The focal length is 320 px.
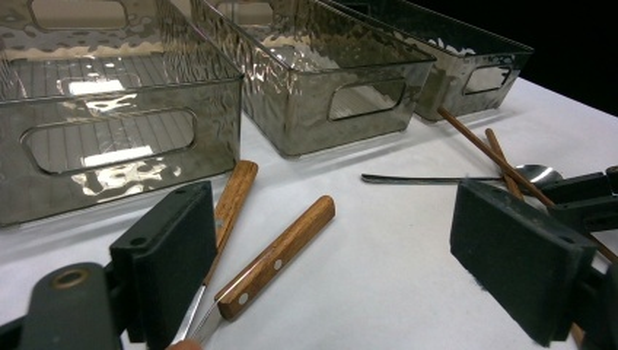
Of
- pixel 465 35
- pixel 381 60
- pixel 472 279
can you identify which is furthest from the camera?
pixel 465 35

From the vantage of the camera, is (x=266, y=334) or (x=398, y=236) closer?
(x=266, y=334)

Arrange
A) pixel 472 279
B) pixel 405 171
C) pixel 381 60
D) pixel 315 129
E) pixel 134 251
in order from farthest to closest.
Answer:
pixel 381 60 > pixel 405 171 > pixel 315 129 > pixel 472 279 > pixel 134 251

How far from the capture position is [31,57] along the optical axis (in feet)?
1.10

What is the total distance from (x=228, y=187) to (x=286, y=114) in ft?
0.24

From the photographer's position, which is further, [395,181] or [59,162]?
[395,181]

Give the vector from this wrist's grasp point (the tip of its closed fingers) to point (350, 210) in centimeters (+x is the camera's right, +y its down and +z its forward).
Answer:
(2.1, 1.8, 11.7)

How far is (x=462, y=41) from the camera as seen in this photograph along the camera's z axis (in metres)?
0.44

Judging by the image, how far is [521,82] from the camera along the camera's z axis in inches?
20.35

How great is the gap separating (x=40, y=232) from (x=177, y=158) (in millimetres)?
85

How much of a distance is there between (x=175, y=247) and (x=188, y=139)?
153 millimetres

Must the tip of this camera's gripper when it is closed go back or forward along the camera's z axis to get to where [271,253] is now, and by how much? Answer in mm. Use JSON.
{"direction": "forward", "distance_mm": 62}

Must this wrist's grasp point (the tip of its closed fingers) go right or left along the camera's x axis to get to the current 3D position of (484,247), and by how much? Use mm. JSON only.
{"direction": "right", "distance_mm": 36}

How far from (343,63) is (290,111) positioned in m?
0.20

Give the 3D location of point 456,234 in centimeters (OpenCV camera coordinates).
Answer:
(4.4, 1.7, 9.3)

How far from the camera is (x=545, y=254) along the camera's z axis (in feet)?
0.21

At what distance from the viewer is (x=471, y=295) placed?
188 millimetres

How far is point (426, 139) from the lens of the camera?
0.33 m

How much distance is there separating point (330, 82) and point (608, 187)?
223 millimetres

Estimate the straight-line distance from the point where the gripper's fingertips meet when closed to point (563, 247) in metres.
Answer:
0.07

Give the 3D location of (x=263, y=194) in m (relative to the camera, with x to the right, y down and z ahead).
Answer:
(-0.033, 0.014, 0.230)

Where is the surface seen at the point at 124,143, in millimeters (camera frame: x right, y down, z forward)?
(-108, -19, 185)

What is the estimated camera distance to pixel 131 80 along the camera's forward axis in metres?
0.33

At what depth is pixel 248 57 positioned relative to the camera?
0.27 metres

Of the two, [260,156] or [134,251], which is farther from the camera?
[260,156]

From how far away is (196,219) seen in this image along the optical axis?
0.278ft

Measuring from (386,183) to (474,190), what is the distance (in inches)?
6.96
